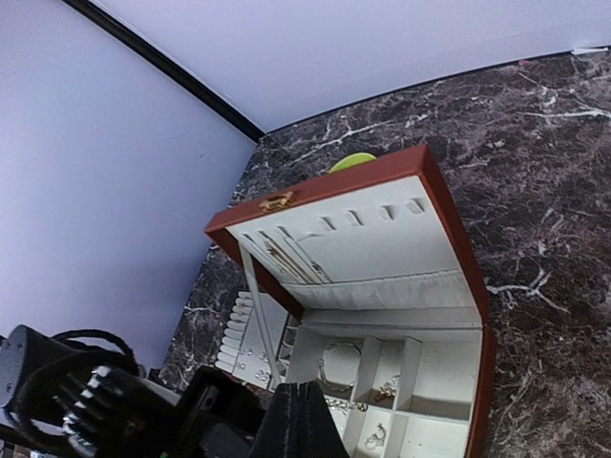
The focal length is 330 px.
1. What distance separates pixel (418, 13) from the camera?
Around 43.1 centimeters
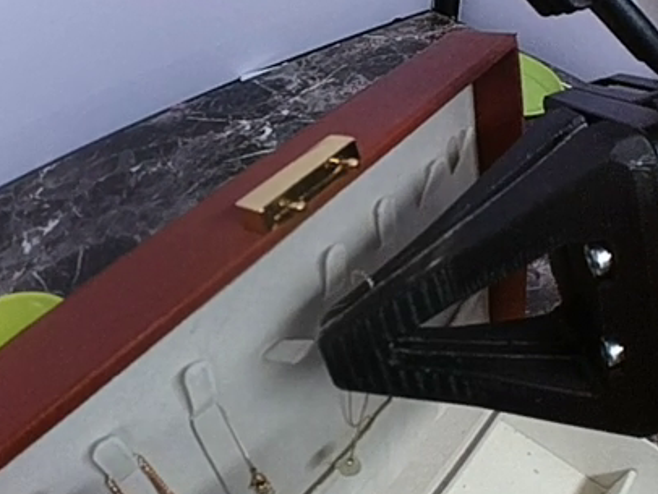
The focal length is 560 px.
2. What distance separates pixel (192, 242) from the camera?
Around 11.7 centimeters
